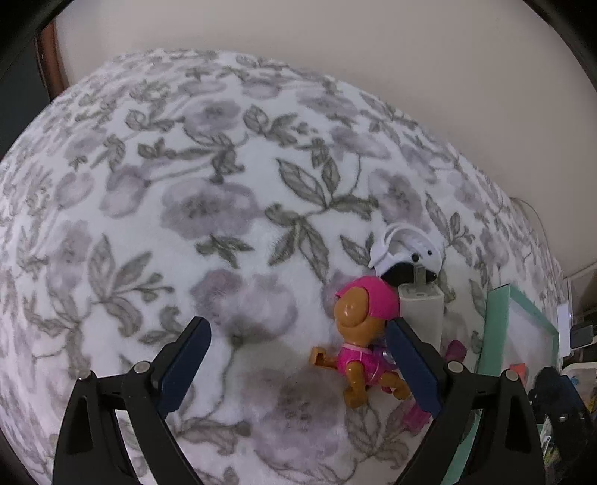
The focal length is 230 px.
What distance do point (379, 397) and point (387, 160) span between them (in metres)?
0.218

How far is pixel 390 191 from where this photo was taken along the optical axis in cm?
19.7

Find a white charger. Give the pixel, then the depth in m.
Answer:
[422,310], 0.110 m

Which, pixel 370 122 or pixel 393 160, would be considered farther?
pixel 370 122

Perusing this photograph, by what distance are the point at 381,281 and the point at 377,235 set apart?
6.1 cm

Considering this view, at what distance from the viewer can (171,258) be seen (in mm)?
137

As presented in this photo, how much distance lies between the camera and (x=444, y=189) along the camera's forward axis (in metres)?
0.219

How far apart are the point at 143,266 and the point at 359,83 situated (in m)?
0.390

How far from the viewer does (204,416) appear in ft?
0.347

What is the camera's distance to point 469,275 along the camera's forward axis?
0.182 metres

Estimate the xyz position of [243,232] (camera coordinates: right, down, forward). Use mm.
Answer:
(-38, -17, 154)

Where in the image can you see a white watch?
[407,250]

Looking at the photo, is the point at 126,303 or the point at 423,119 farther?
the point at 423,119

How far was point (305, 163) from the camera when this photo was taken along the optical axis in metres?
0.188

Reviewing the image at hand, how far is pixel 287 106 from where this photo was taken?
0.218 metres

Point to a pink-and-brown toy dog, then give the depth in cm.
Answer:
(358,336), 11.8 cm

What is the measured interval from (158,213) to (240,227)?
6.6 cm

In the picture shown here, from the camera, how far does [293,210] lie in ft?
0.551

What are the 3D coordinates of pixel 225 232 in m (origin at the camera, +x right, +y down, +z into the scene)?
(-0.050, -0.016, 0.152)
